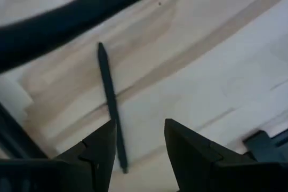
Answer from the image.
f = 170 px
Euclidean distance to the lone black pen at (111, 107) from fingertips ... 3.3 inches
